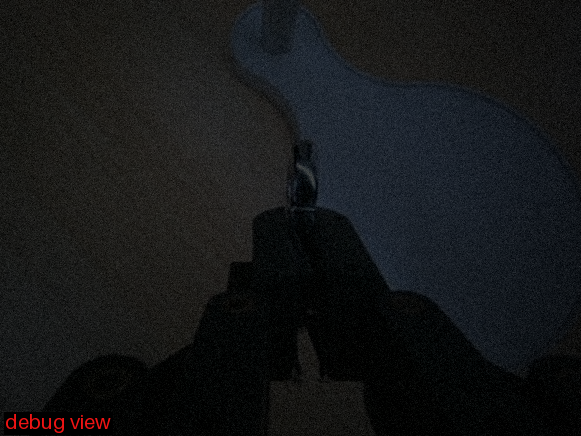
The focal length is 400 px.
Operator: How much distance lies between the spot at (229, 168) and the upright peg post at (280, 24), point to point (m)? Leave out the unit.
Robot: 0.086
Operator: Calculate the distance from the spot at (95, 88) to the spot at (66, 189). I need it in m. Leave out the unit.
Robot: 0.068
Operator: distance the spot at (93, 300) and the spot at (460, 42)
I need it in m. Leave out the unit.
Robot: 0.280
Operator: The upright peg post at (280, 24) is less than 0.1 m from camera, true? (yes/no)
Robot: no
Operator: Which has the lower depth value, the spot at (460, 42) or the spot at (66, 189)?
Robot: spot at (66, 189)
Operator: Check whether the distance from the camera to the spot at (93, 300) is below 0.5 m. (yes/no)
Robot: yes
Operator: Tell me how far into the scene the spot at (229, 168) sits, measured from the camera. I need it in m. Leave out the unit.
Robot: 0.234
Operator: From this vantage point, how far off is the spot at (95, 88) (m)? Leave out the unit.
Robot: 0.240
